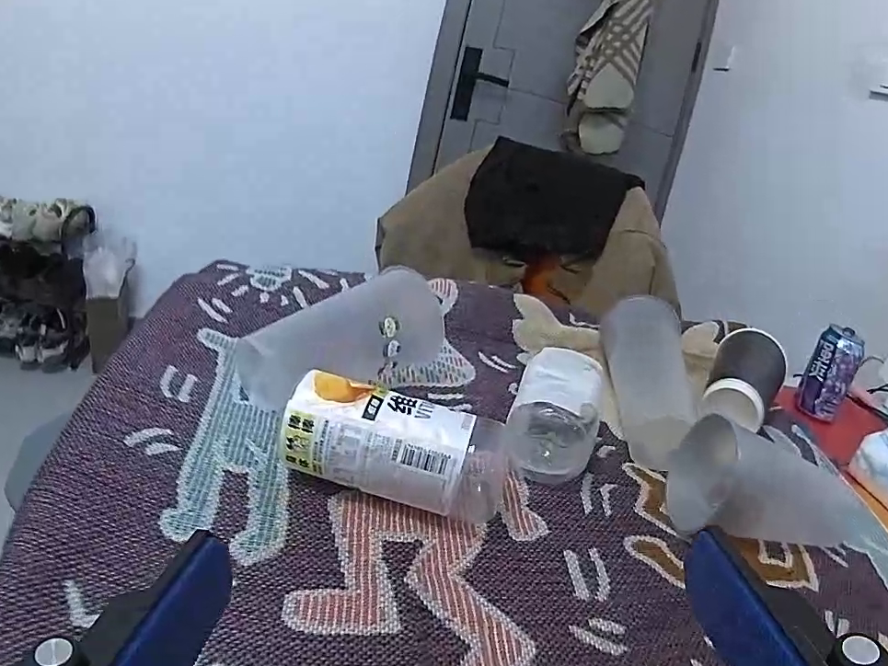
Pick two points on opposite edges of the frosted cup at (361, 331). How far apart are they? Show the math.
Actual size: about 16.7 cm
Opposite edges: (239, 375), (440, 303)
Size in the image = sqrt((440 - 239)^2 + (375 - 303)^2) = 214 px
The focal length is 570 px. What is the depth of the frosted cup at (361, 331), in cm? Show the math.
Depth = focal length * actual size / size in the image = 570 * 16.7 / 214 = 44.5 cm
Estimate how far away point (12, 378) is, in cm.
144.5
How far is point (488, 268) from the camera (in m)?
1.10
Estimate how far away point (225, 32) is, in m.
1.38
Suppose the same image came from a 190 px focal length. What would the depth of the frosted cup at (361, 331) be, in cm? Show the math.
Depth = focal length * actual size / size in the image = 190 * 16.7 / 214 = 14.8 cm
